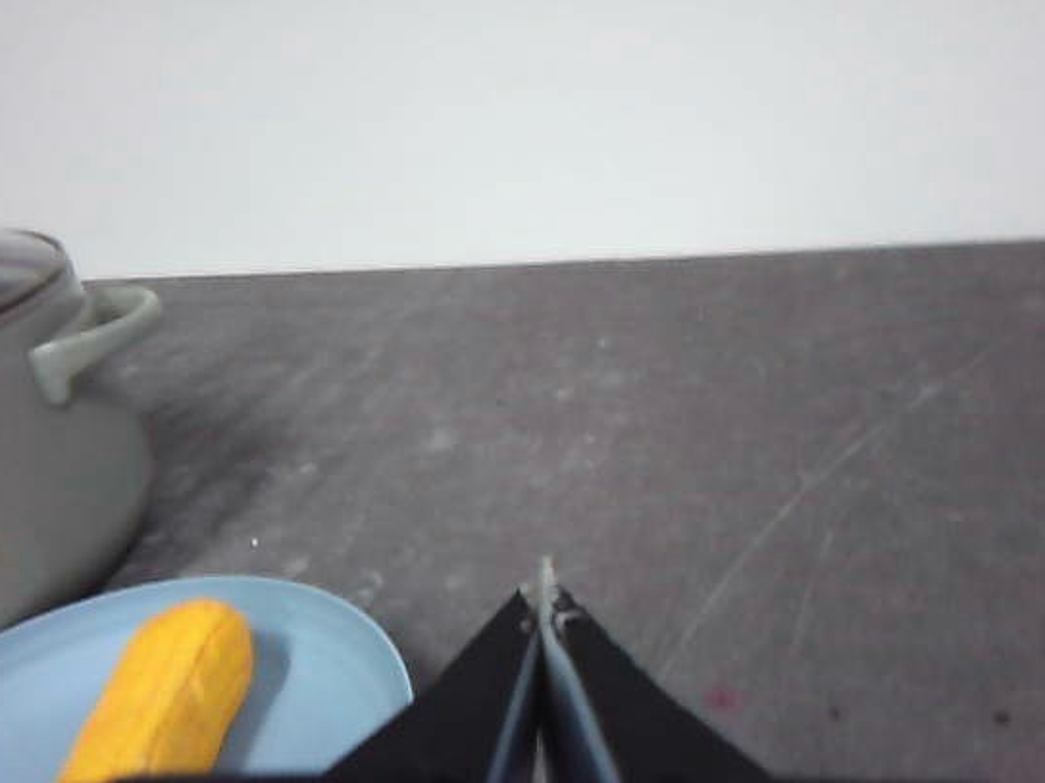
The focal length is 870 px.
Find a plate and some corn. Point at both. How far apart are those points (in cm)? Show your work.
Plate: at (328, 647), depth ≈ 33.2 cm
Corn: at (160, 697), depth ≈ 27.4 cm
Difference in the image plane ≈ 3.8 cm
Depth difference = 33.2 - 27.4 = 5.8 cm
Total distance = sqrt(difference in the image plane^2 + depth difference^2) = sqrt(3.8^2 + 5.8^2) = 6.9 cm
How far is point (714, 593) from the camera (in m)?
0.354
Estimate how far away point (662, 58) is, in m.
0.675
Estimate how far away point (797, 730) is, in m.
0.288
